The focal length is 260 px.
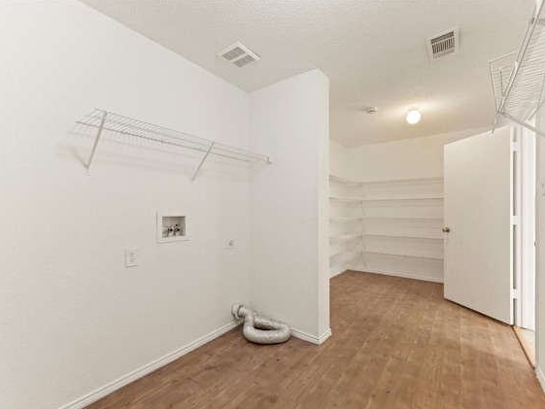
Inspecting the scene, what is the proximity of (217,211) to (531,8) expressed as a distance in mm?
2613

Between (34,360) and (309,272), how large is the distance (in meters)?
1.84

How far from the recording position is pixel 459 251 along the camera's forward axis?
3.10m

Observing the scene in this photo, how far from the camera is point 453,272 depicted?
3170mm

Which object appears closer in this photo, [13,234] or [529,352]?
[13,234]

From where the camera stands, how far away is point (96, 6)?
163 cm

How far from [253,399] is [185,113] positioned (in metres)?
2.13

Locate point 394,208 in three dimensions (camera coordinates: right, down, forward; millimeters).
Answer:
(2237, 69, 4636)

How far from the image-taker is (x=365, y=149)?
16.2ft

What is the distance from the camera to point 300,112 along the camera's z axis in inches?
92.1

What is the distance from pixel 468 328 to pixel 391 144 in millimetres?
3177

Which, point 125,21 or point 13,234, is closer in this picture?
point 13,234

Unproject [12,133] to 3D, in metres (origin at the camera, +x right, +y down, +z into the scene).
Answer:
(-1.35, -0.37, 1.36)

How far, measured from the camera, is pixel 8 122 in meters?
1.35

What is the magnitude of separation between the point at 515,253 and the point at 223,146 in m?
3.13

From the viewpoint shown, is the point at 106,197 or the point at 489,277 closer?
the point at 106,197

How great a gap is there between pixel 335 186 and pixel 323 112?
2.47 meters

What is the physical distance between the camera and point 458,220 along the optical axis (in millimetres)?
3134

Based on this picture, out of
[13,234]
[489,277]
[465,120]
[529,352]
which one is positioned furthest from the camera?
[465,120]

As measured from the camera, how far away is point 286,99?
2.43 meters

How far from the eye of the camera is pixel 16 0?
137cm

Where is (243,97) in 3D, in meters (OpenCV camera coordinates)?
(-0.30, -1.11, 2.67)

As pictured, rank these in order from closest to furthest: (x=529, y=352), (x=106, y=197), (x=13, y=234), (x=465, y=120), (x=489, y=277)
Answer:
1. (x=13, y=234)
2. (x=106, y=197)
3. (x=529, y=352)
4. (x=489, y=277)
5. (x=465, y=120)
